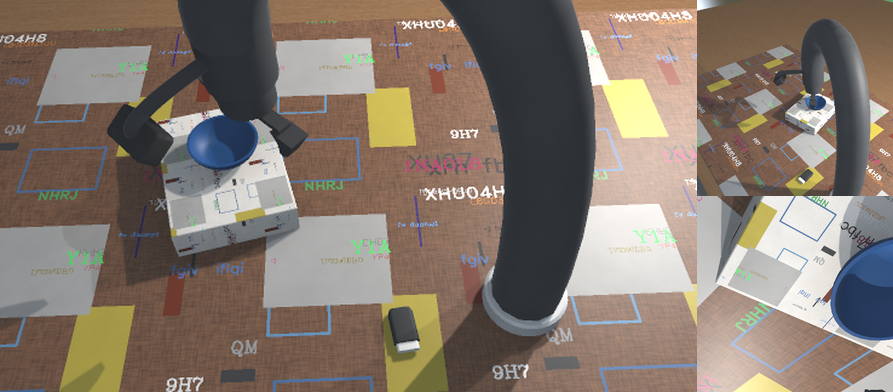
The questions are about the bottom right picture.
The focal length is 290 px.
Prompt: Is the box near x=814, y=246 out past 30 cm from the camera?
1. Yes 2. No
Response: 2. No

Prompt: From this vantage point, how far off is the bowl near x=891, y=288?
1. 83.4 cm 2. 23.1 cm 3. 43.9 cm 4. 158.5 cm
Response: 2. 23.1 cm

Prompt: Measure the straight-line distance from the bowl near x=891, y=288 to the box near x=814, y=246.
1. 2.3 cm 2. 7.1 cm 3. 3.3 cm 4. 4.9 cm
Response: 2. 7.1 cm

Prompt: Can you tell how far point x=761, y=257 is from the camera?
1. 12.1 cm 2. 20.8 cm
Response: 2. 20.8 cm

